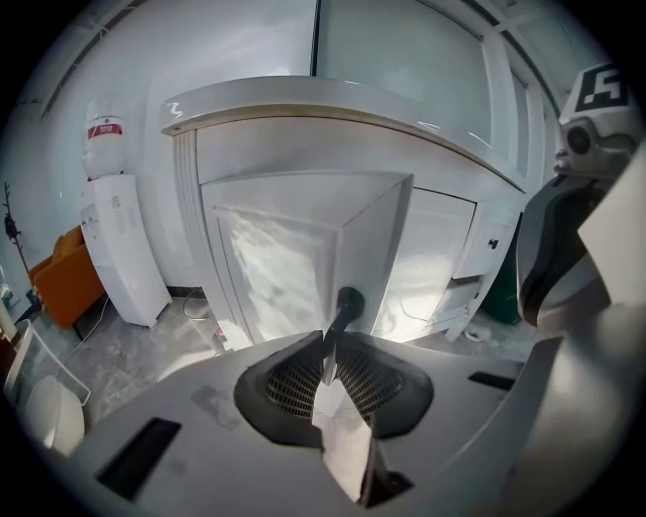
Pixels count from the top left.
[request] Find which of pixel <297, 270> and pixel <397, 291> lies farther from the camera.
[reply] pixel <397, 291>
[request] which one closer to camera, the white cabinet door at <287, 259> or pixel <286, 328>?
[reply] white cabinet door at <287, 259>
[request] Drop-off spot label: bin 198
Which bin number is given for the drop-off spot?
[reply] Bin 198.
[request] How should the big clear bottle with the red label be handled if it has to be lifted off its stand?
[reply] Grip it firmly, keep it upright and lift it slowly, since it may be heavy and could spill.
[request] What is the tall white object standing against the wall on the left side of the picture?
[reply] It is a water dispenser.
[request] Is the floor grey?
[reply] Yes, it is grey.
